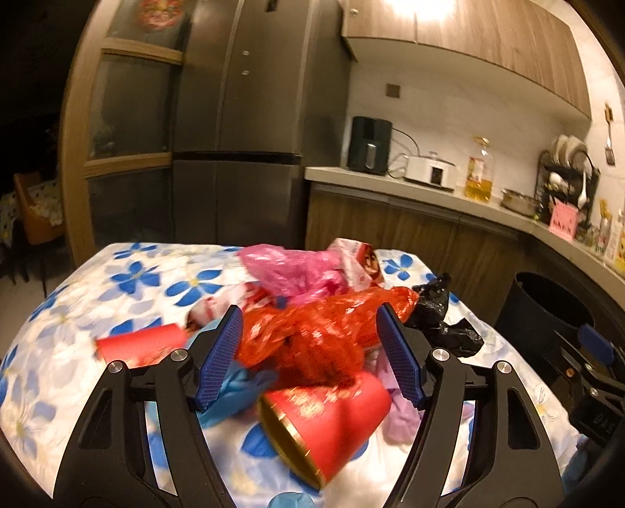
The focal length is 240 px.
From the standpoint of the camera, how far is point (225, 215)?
0.987m

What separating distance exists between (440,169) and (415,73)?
0.705 m

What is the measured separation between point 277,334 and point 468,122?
1539mm

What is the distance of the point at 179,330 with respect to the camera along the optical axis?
6.81 inches

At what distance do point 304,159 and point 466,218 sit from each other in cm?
67.4

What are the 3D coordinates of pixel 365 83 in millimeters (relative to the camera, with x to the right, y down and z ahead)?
(340, -1023, 1179)

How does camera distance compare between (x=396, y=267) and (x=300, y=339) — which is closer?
(x=300, y=339)

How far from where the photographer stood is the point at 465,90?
95.9cm

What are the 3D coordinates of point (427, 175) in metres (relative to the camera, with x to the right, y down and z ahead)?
(0.537, -0.338, 0.960)

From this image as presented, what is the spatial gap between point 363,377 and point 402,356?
0.345ft

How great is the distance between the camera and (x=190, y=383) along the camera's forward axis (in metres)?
0.060

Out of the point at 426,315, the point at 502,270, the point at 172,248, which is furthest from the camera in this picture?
the point at 502,270

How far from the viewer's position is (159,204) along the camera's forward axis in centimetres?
111.9

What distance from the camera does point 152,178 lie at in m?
1.023

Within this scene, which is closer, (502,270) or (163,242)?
(502,270)

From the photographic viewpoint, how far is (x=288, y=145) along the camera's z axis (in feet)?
2.598

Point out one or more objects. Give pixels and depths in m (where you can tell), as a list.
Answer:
- red cup (332, 421): 0.123 m
- red mesh bag (312, 336)

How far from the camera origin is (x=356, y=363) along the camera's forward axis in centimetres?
15.1
